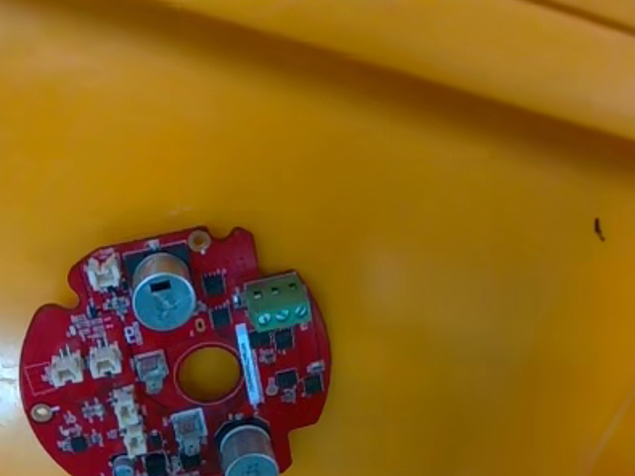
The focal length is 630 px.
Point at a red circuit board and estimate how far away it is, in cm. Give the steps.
Pixel: (81, 428)
Edges: (22, 401), (325, 334)
Apparent size = sqrt((325 - 22)^2 + (401 - 334)^2) = 310 px
True size ≈ 9.1 cm
Distance = focal length * true size / apparent size = 630 * 9.1 / 310 = 18.5 cm
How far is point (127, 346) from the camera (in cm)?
18.0
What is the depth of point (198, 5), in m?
0.097
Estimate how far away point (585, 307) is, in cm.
18.9
